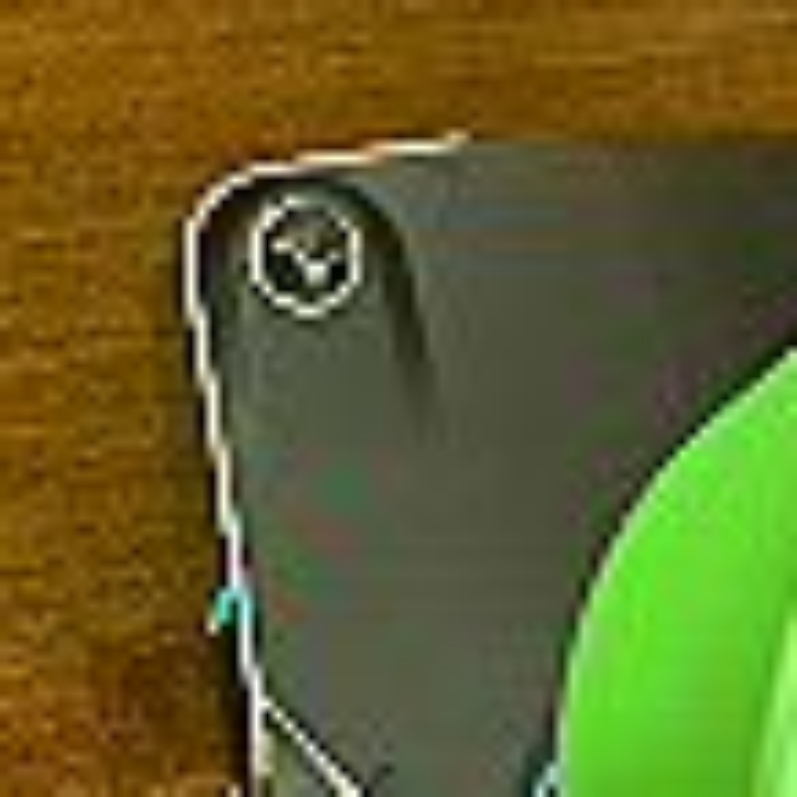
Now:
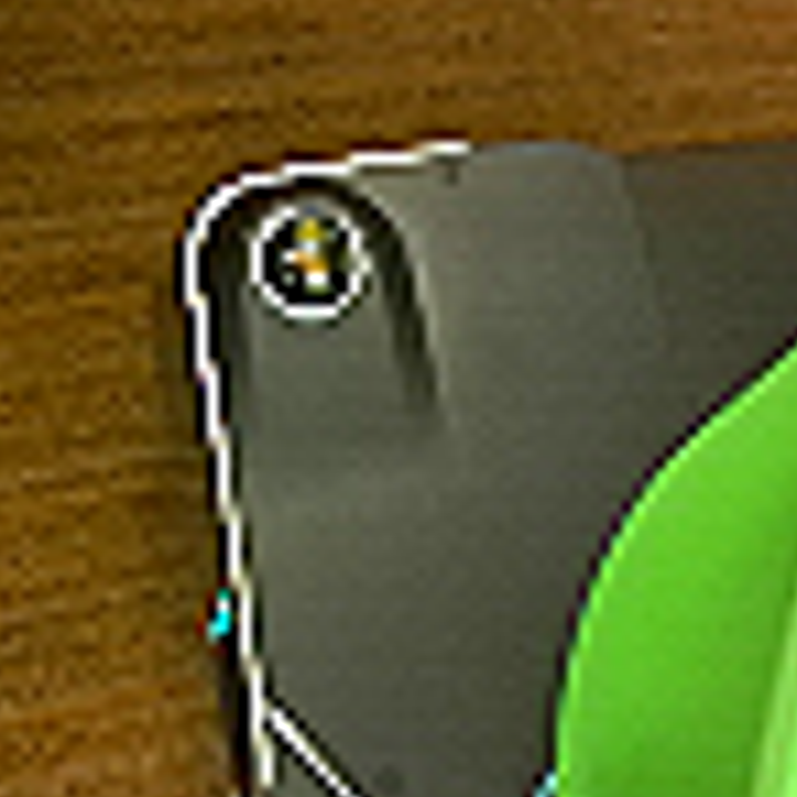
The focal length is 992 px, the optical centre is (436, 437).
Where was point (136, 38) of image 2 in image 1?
out of view
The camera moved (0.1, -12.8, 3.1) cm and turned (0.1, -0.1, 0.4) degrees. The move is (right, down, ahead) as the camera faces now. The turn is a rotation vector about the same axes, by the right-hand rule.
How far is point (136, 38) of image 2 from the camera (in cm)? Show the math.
Same point in image 1: out of view, so can't triangulate
Depth by eye ≈ 76.8 cm
